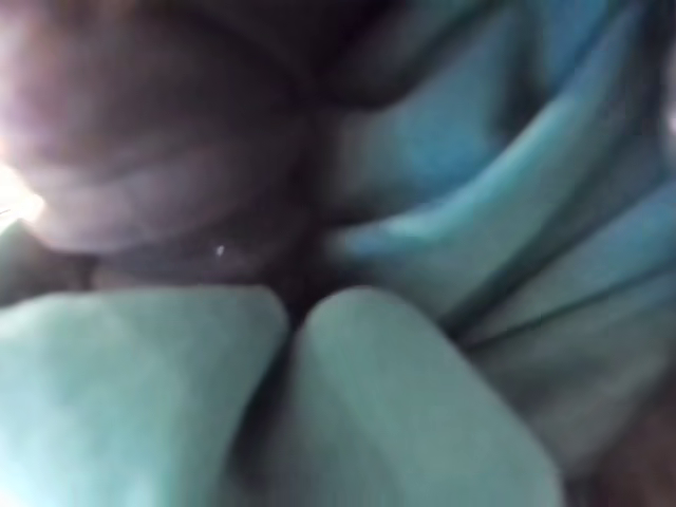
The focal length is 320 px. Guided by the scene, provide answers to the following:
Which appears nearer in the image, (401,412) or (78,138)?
(401,412)

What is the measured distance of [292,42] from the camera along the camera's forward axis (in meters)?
0.061

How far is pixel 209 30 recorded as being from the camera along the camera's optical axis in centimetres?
6.6

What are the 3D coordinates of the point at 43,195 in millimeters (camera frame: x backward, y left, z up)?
(-59, 54, 13)

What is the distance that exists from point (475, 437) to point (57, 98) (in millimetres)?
113

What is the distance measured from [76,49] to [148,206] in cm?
5.0

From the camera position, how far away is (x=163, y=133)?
0.243 feet

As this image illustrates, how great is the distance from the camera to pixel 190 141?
71 mm

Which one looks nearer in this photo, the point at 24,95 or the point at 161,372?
the point at 161,372

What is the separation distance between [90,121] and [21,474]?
8.7cm

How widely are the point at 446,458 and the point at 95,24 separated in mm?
116

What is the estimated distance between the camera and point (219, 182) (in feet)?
0.232

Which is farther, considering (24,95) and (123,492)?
(24,95)

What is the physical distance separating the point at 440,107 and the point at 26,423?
0.071 metres

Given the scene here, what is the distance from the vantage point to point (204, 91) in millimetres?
70

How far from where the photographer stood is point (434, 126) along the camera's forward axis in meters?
0.060

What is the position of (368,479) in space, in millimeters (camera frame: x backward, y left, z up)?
(-28, -3, -19)

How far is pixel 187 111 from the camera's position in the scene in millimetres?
72

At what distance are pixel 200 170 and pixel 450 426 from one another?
2.67 inches

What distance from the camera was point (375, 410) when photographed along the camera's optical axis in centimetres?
3.2

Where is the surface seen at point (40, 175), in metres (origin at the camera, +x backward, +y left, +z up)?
(-0.059, 0.054, 0.017)
